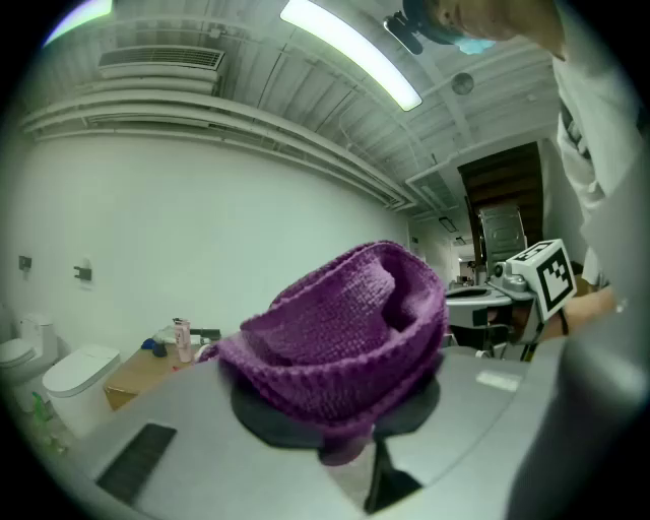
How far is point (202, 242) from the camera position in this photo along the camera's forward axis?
3.671 feet

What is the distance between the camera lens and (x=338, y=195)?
2102 millimetres

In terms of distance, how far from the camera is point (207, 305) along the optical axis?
109.8 cm

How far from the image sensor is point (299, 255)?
166.2 cm

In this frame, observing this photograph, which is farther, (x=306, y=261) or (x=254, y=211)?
(x=306, y=261)

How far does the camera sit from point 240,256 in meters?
1.311

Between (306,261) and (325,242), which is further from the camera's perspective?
(325,242)

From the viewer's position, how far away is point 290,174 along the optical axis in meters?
1.686

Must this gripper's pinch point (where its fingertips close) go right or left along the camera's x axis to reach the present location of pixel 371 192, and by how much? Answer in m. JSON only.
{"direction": "right", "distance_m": 0.715}

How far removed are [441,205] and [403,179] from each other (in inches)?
45.88

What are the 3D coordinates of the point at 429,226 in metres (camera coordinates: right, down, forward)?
(3.079, -0.975, 4.023)

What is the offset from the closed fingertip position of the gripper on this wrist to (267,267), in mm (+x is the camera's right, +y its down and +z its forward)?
(-585, 27, 1342)

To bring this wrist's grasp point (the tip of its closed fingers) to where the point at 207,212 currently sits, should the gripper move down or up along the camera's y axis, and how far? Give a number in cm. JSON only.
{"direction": "up", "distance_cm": 47.9}

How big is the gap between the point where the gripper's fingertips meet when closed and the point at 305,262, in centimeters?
160.8

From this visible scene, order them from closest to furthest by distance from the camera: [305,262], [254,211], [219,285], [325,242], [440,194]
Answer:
[219,285]
[254,211]
[305,262]
[325,242]
[440,194]

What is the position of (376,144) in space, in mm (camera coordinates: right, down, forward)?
(681, -1563, 1736)

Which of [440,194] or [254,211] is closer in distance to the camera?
[254,211]

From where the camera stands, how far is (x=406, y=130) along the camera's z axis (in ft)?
4.110

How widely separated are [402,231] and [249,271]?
3.063 metres

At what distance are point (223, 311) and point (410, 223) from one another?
3.928 m

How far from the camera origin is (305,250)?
1.714 m

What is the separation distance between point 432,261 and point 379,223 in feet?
8.747

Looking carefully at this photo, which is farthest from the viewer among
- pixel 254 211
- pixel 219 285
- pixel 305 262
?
pixel 305 262

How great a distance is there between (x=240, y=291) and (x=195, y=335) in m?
0.533

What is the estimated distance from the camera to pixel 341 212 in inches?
82.63

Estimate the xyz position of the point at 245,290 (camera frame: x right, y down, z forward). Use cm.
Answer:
(-74.9, 29.3, 130.6)

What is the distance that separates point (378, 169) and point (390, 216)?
1.016 metres
